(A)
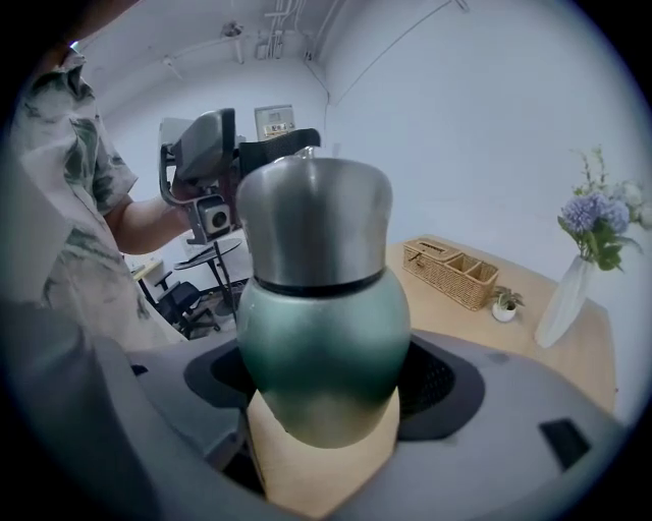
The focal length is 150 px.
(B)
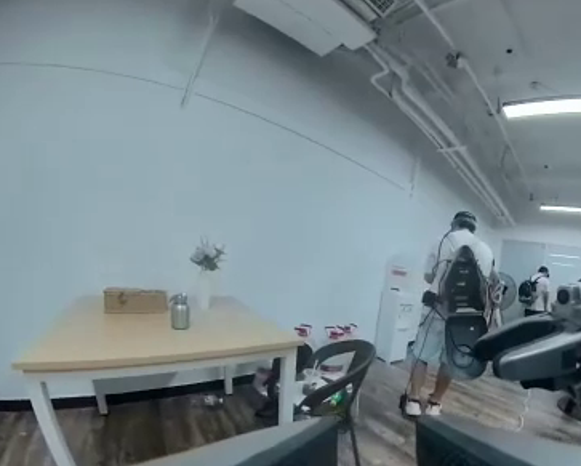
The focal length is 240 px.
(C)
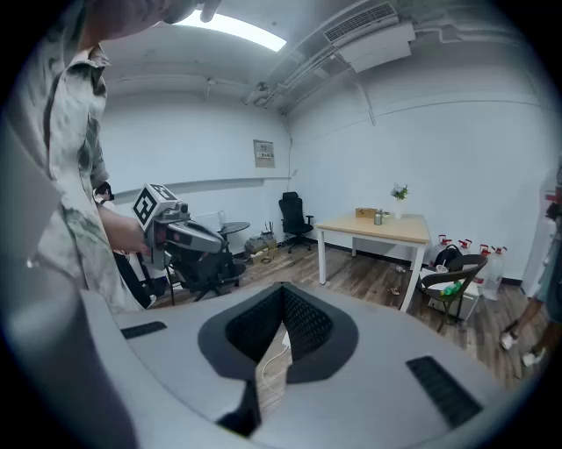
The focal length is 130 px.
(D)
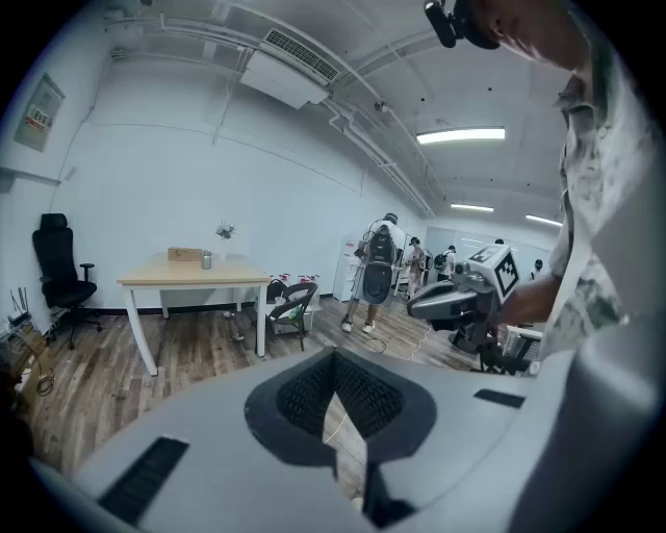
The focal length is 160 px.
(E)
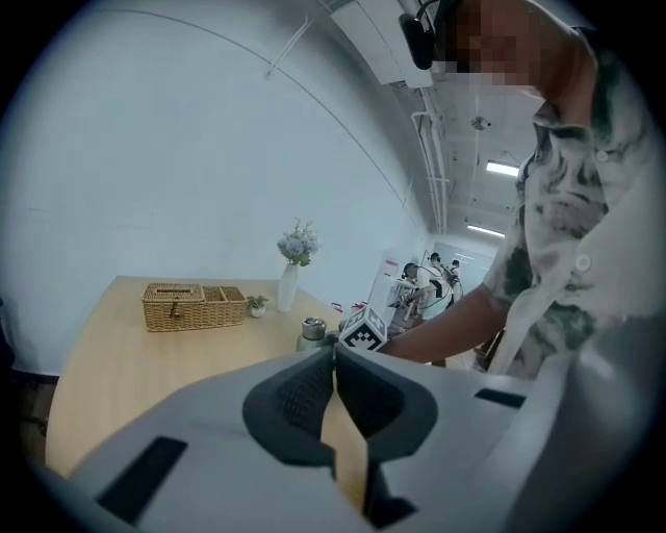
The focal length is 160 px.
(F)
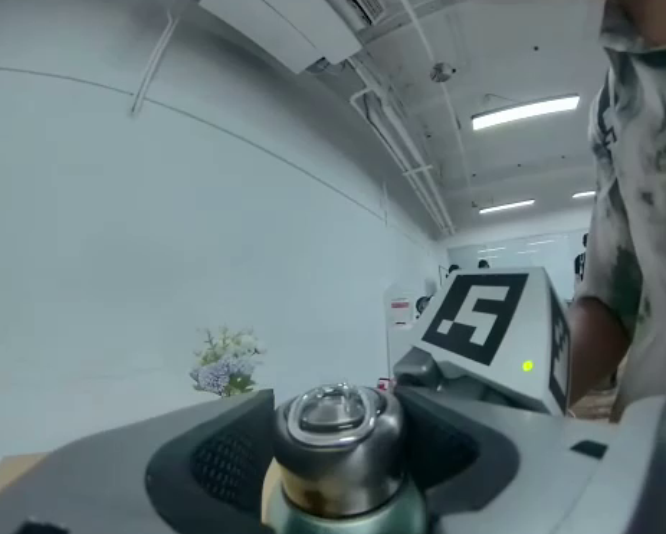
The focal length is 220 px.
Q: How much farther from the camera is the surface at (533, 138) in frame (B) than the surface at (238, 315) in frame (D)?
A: 34.3 in
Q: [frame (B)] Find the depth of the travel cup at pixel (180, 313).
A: 39.2 in
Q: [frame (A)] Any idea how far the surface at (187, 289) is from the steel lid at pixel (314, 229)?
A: 72.1 in
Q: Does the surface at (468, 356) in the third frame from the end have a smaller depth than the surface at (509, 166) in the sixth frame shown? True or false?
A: true
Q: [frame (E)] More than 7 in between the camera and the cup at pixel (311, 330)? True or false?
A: true
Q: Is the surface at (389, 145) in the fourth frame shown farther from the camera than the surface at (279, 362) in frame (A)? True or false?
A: true
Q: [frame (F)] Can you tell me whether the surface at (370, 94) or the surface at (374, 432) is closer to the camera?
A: the surface at (374, 432)
